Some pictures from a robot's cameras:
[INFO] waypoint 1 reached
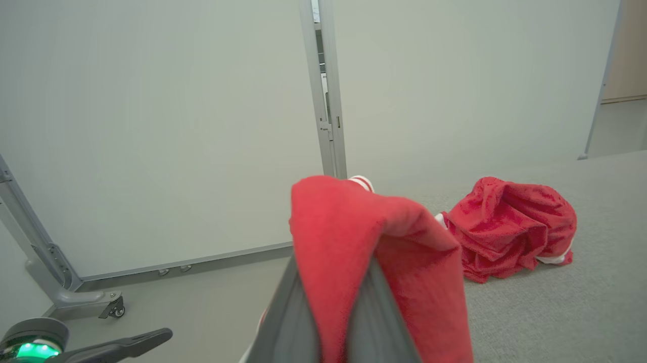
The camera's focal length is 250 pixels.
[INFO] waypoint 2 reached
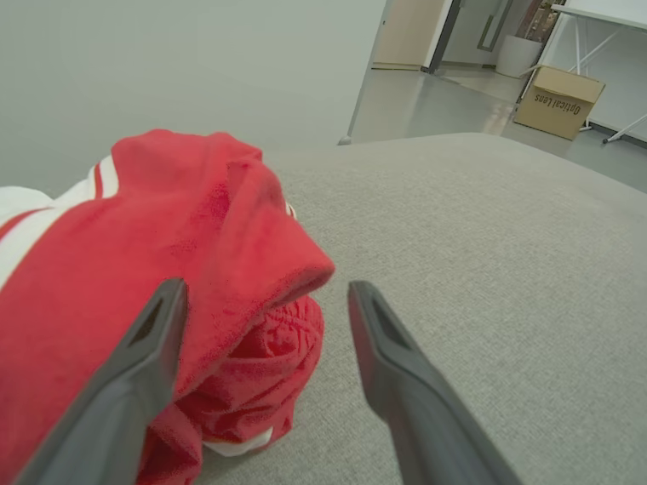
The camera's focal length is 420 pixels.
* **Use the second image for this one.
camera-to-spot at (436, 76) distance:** 382 cm.
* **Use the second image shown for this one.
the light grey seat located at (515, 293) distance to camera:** 37 cm.
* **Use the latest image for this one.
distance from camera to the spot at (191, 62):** 67 cm.
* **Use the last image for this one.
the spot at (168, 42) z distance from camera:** 63 cm.
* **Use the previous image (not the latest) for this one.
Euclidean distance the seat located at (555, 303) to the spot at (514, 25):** 83 cm.
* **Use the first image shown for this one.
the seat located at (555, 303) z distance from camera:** 25 cm.
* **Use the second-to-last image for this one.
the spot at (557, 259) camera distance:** 29 cm.
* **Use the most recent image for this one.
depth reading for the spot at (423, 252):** 38 cm.
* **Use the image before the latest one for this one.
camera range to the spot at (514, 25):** 72 cm.
